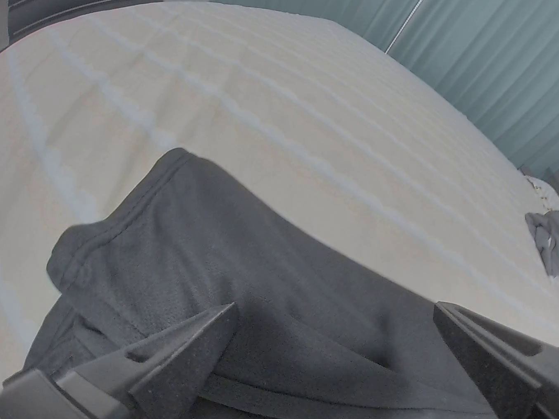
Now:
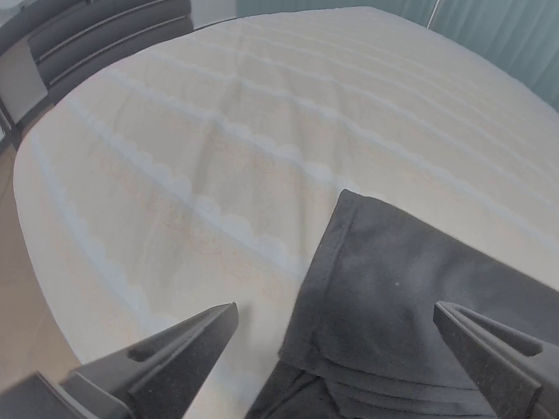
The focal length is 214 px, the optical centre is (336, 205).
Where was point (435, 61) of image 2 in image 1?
[369, 74]
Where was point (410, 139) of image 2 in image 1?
[293, 126]
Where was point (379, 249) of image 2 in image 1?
[183, 223]
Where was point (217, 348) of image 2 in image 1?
on the gripper
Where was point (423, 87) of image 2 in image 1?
[340, 88]
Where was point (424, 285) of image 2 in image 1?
[227, 277]
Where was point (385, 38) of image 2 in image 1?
[326, 45]
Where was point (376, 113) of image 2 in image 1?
[266, 97]
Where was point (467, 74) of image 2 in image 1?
[401, 92]
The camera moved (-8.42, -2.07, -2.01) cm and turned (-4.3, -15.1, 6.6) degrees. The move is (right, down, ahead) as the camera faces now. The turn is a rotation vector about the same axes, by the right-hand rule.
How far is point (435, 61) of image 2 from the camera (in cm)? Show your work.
Same point in image 1: (369, 74)
Lens distortion: too large to triangulate
Depth ≈ 45.2 cm
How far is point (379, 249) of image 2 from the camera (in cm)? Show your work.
Same point in image 1: (183, 223)
Lens distortion: too large to triangulate
Depth ≈ 14.5 cm
